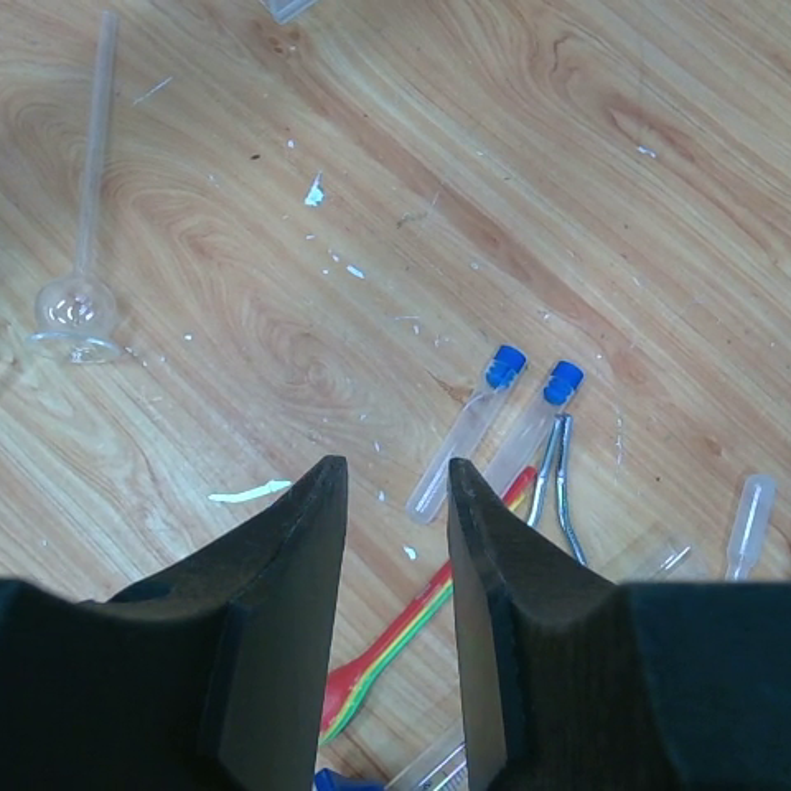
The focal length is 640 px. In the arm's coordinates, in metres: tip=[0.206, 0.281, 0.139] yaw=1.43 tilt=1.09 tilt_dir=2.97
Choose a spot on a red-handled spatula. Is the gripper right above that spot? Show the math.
Red-handled spatula: at (396, 635)
Spot straight below the gripper: (392, 502)
Gap right in the image ≈ 0.001 m
Gap up in the image ≈ -0.053 m
Image right, in the arm's axes = (cos(yaw), sin(yaw)) = (cos(1.43), sin(1.43)) = (0.140, 0.990)
Image up, in the arm's axes = (-sin(yaw), cos(yaw)) = (-0.990, 0.140)
Move = gap right × image right + gap up × image up = 0.001 × (0.140, 0.990) + (-0.053) × (-0.990, 0.140) = (0.053, -0.006) m
Goal = tip + move = (0.206, 0.281) + (0.053, -0.006) = (0.259, 0.275) m
Distance to move = √(0.053² + (-0.006)²) = 0.053 m
Lined up (within 0.02 m)? 0.053 ≥ 0.02, so no
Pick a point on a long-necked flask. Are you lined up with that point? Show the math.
Long-necked flask: at (84, 249)
Spot straight below the gripper: (392, 502)
Gap right in the image ≈ -0.134 m
Gap up in the image ≈ 0.106 m
Image right, in the arm's axes = (cos(yaw), sin(yaw)) = (cos(1.43), sin(1.43)) = (0.140, 0.990)
Image up, in the arm's axes = (-sin(yaw), cos(yaw)) = (-0.990, 0.140)
Move = gap right × image right + gap up × image up = -0.134 × (0.140, 0.990) + 0.106 × (-0.990, 0.140) = (-0.124, -0.118) m
Goal = tip + move = (0.206, 0.281) + (-0.124, -0.118) = (0.082, 0.163) m
Distance to move = √((-0.124)² + (-0.118)²) = 0.171 m
Lined up (within 0.02 m)? 0.171 ≥ 0.02, so no
